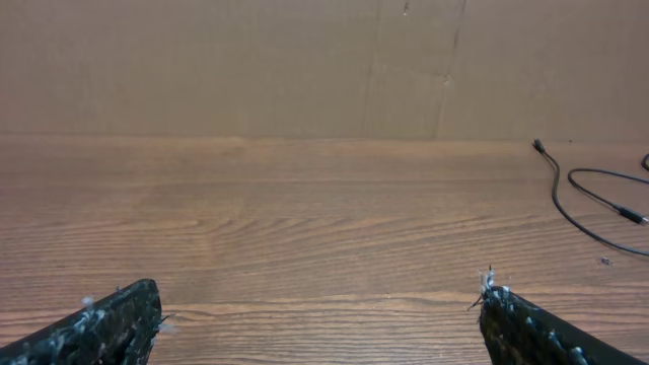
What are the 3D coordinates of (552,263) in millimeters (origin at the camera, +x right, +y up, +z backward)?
(251, -89, -362)

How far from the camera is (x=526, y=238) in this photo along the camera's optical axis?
39.7cm

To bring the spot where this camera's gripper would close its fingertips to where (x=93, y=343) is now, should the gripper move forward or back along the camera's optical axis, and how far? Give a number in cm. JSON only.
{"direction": "back", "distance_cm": 2.7}

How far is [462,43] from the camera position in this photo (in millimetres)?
572

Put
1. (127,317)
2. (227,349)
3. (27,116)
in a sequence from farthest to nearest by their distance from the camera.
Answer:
(27,116)
(227,349)
(127,317)

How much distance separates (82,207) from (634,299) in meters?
0.612

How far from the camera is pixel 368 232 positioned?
389mm

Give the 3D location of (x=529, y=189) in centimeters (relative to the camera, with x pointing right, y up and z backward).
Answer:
(31.3, -0.9, -50.1)

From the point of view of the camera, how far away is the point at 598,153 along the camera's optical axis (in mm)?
638

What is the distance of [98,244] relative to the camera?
0.345 m

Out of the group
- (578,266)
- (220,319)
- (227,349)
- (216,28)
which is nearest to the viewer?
(227,349)

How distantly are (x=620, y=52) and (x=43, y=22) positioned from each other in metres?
0.982

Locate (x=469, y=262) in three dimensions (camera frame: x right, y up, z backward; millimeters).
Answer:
(156, -86, -356)

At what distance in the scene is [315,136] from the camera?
628 mm

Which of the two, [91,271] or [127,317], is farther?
[91,271]

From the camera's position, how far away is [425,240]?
0.382 m

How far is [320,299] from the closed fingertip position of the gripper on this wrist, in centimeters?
21.9

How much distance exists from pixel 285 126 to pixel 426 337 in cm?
44.0

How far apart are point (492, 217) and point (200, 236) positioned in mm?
365

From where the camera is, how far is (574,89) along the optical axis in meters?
0.633

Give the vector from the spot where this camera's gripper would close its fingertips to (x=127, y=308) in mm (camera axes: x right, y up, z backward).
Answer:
(-47, 3, 16)

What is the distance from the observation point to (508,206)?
45.5 centimetres

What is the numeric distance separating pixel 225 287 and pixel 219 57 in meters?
0.395

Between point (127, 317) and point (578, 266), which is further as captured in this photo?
point (578, 266)

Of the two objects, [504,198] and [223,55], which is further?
[223,55]

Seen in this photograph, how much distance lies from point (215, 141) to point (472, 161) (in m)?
0.454

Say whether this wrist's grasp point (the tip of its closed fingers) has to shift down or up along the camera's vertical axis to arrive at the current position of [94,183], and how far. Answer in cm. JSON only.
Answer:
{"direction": "up", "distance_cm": 3.4}
